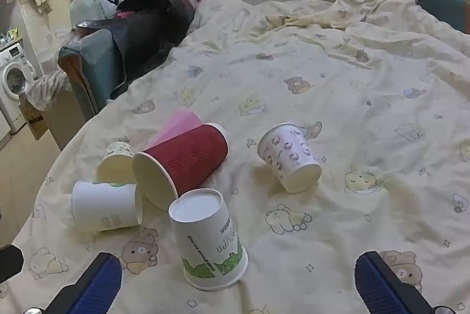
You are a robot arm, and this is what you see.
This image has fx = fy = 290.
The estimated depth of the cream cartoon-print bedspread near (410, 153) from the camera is 36.1 cm.
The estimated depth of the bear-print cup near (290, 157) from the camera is 34.0 cm.
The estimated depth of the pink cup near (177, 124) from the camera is 42.4 cm.
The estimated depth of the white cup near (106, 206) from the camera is 31.2 cm.
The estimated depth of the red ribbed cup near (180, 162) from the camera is 34.1 cm.
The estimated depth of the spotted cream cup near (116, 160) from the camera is 36.3 cm.
